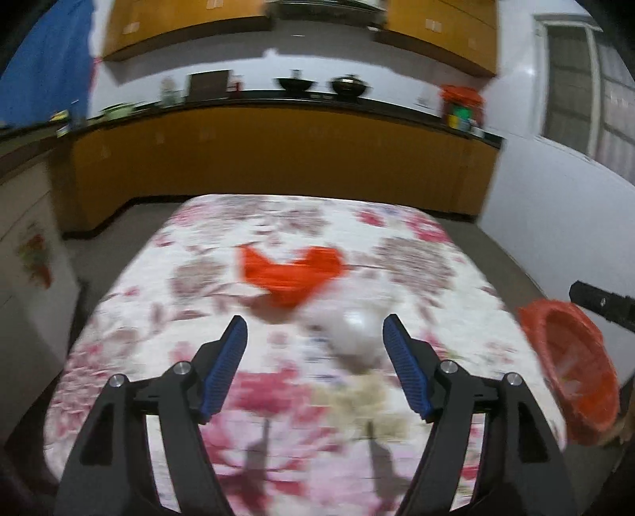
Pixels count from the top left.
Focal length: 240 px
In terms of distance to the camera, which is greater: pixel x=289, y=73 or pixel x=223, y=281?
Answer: Pixel x=289, y=73.
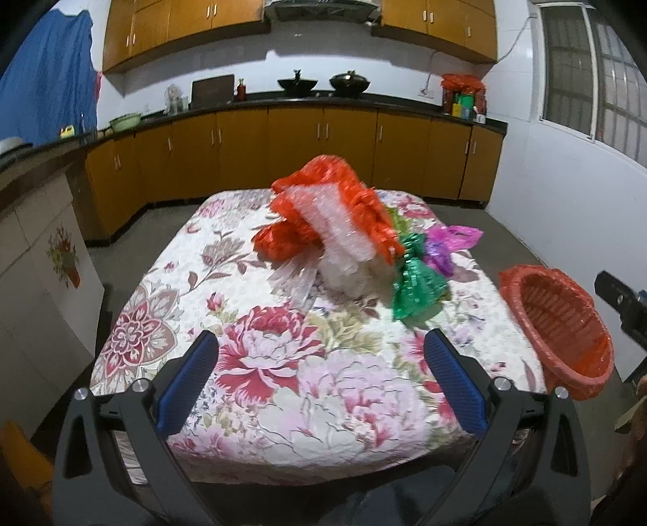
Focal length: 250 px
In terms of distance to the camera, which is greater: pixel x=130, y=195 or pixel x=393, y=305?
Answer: Pixel x=130, y=195.
